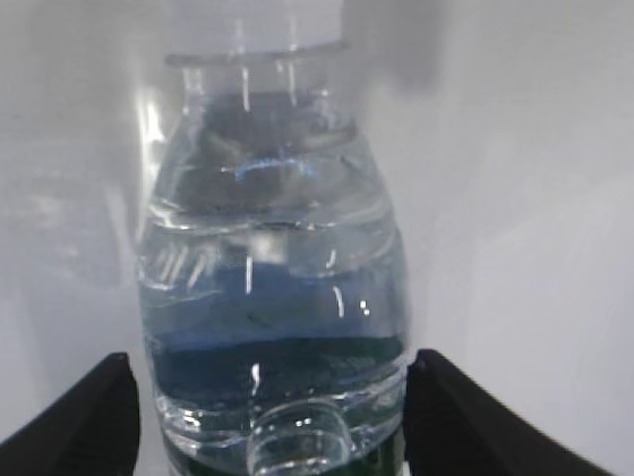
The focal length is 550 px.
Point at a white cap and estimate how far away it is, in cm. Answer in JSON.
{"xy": [207, 27], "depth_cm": 12.5}
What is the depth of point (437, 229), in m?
0.158
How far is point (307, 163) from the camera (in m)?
0.142
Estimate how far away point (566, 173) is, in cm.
15.7
